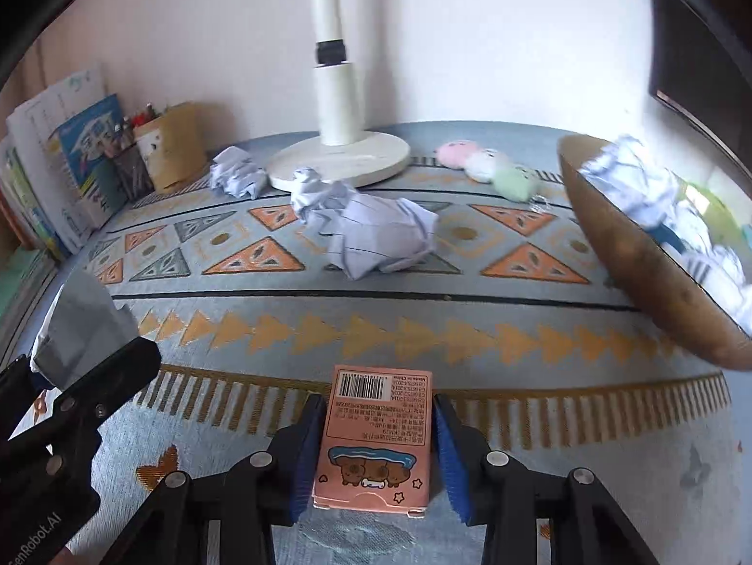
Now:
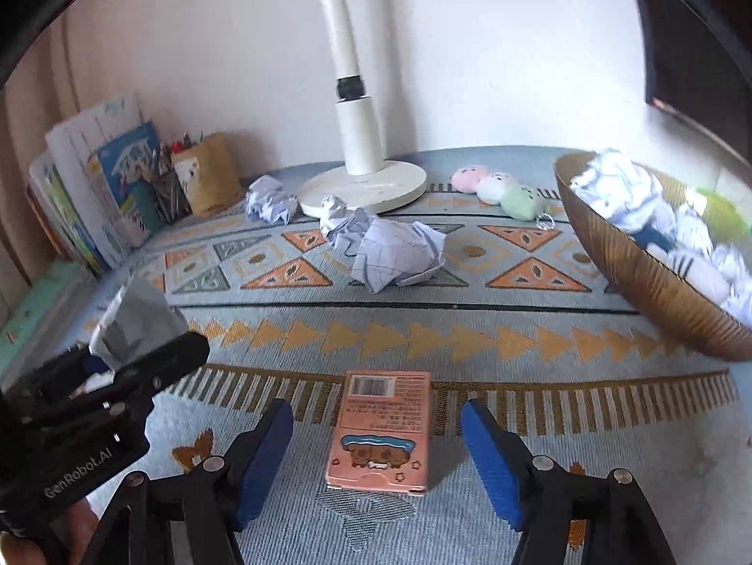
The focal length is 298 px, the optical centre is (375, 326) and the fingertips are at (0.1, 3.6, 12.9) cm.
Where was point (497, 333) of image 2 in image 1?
[496, 330]
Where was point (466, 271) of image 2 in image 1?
[458, 256]
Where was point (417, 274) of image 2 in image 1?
[404, 259]
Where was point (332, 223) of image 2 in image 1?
[306, 198]
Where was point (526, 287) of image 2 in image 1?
[524, 276]
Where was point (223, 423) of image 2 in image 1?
[187, 438]
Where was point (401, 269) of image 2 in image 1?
[386, 252]
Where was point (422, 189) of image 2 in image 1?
[405, 163]
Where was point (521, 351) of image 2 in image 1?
[523, 352]
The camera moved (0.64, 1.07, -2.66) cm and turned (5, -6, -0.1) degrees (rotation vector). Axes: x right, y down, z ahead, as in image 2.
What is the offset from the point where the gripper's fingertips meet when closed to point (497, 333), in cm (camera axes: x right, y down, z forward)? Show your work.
In image 1: (496, 330)
Lens distortion: small
Corrected for the turn = (496, 330) rotated by (-5, 6, 0.1) degrees = (535, 357)
Shift in x = 535 - 497 = 38 px
Pixels from centre = 535 - 375 = 160 px
Depth = (focal length × move right - pixels from centre × move ahead) / shift = (298 × 0.64 - 160 × (-2.66)) / 38 = (190.72 - (-425.6)) / 38 = 616.32 / 38 = 16.2 cm
Right of the camera ≈ 7.1 cm
Down from the camera ≈ 0.4 cm
Offset = (right, down, depth) - fingertips = (7.1, 0.4, 16.2) - (0.1, 3.6, 12.9) = (7.0, -3.2, 3.3) cm
Between the fingers? no
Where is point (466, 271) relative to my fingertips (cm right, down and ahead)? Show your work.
In image 1: (458, 256)
Lens distortion: small
Corrected for the turn = (458, 256) rotated by (-5, 6, 0.1) degrees = (491, 281)
Shift in x = 491 - 466 = 25 px
Pixels from centre = 491 - 375 = 116 px
Depth = (focal length × move right - pixels from centre × move ahead) / shift = (298 × 0.64 - 116 × (-2.66)) / 25 = (190.72 - (-308.56)) / 25 = 499.28 / 25 = 20.0 cm
Right of the camera ≈ 6.4 cm
Down from the camera ≈ -3.9 cm
Offset = (right, down, depth) - fingertips = (6.4, -3.9, 20.0) - (0.1, 3.6, 12.9) = (6.3, -7.5, 7.1) cm
Between the fingers? no
